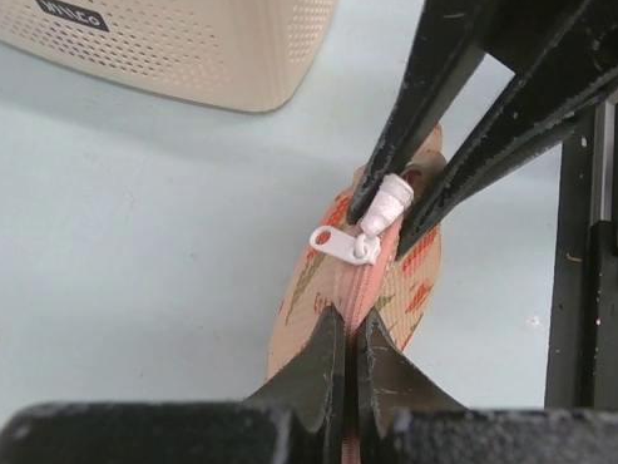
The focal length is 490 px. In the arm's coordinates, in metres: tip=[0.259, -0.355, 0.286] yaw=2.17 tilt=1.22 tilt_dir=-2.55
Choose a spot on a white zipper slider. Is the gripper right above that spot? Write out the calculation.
White zipper slider: pixel (365, 250)
Spot straight below the gripper: (351, 317)
Gap right in the picture ≈ 0.004 m
Gap up in the picture ≈ 0.014 m
Picture right, in the arm's axes = (cos(yaw), sin(yaw)) = (cos(2.17), sin(2.17)) = (-0.564, 0.826)
Picture up, in the arm's axes = (-sin(yaw), cos(yaw)) = (-0.826, -0.564)
Move = gap right × picture right + gap up × picture up = 0.004 × (-0.564, 0.826) + 0.014 × (-0.826, -0.564) = (-0.014, -0.005) m
Target = tip + move = (0.259, -0.355) + (-0.014, -0.005) = (0.245, -0.360) m
Distance to move = √((-0.014)² + (-0.005)²) = 0.015 m
Lined up (within 0.02 m)? 0.015 < 0.02, so yes
